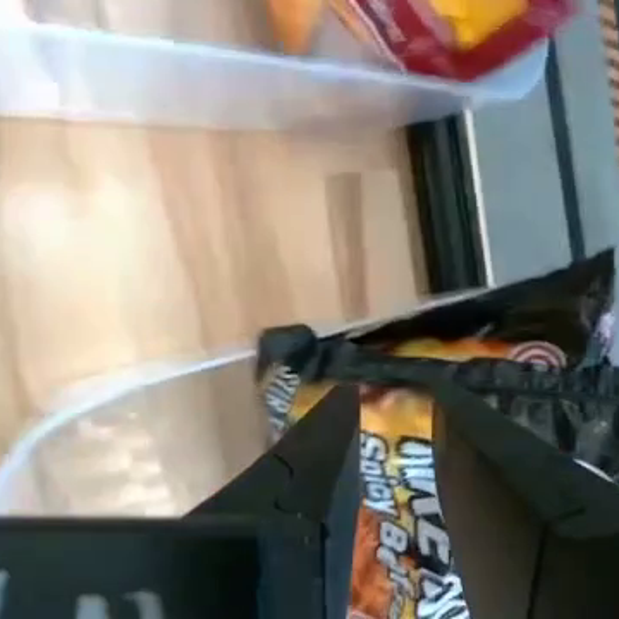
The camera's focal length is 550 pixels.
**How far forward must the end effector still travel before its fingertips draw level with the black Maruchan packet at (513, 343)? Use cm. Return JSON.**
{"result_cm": 6.7}

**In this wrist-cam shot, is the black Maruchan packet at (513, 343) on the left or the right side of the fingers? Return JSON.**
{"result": "right"}

